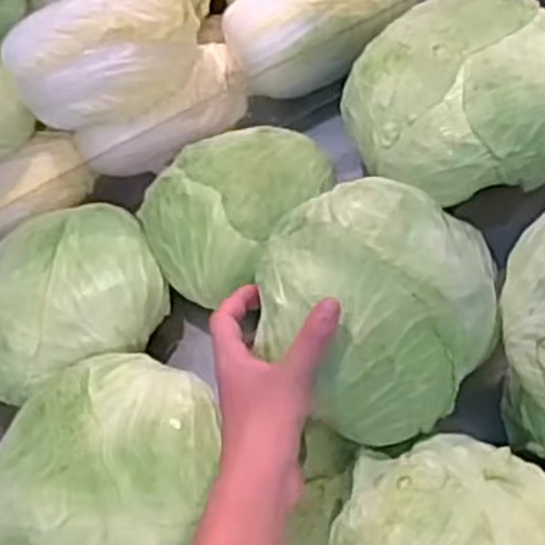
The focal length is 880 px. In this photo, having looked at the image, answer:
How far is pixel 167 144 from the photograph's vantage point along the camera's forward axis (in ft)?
2.901

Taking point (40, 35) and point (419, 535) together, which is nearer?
point (419, 535)

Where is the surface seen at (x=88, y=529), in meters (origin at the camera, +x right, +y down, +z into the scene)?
(-0.139, 0.196, 0.686)

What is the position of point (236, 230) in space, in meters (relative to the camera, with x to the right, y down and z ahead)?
(-0.030, -0.036, 0.774)

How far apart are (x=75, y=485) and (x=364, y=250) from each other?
298 millimetres

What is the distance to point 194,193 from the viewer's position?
0.803 m

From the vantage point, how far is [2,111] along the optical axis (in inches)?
33.09

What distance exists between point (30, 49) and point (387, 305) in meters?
0.413

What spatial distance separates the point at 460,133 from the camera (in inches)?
27.99

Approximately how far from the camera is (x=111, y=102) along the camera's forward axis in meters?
0.827

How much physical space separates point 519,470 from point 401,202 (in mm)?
208

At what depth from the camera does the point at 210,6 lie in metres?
0.906

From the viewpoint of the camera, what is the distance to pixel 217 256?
2.556 ft

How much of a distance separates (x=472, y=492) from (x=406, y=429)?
0.207 ft

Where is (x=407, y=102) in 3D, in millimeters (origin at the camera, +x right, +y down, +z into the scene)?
(115, -143, 741)

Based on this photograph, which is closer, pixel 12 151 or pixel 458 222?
pixel 458 222

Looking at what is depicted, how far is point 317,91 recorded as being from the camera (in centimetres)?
86.6

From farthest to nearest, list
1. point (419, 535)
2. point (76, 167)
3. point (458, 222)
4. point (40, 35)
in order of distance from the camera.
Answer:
point (76, 167) → point (40, 35) → point (458, 222) → point (419, 535)

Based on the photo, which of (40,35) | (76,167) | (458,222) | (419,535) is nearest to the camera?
(419,535)

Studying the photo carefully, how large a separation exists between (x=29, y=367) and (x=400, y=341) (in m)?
0.361

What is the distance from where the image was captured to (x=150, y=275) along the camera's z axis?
0.804 metres

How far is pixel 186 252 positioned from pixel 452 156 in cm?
24.9

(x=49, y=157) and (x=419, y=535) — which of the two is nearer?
(x=419, y=535)
